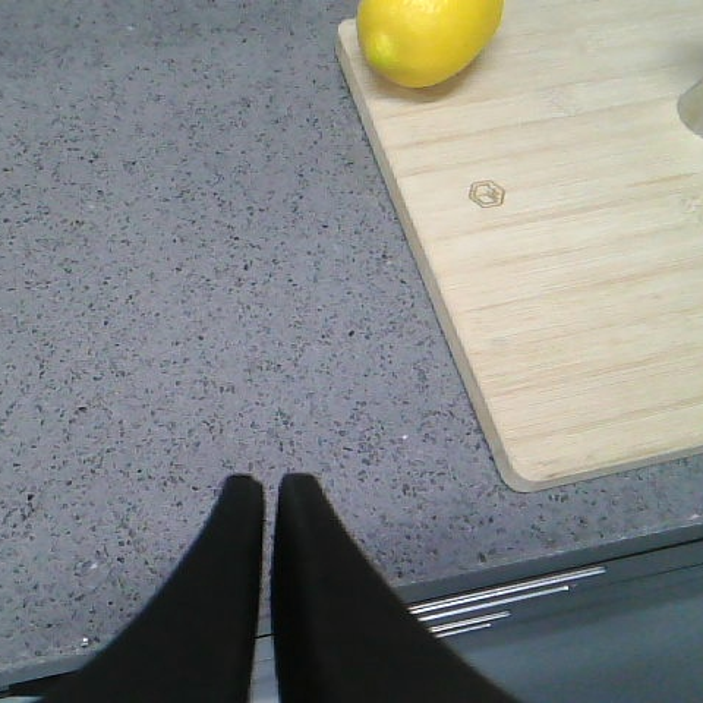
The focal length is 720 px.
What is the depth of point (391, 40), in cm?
34.9
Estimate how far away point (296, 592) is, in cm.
8.7
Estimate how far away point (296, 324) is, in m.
0.339
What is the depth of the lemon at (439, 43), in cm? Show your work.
Real size ≈ 6.1 cm
Opposite edges: (361, 43), (485, 43)
Size in the image = 485 − 361 = 124 px
Distance from the camera = focal length × real size ÷ size in the image = 720 × 6.1 ÷ 124 = 35.4 cm
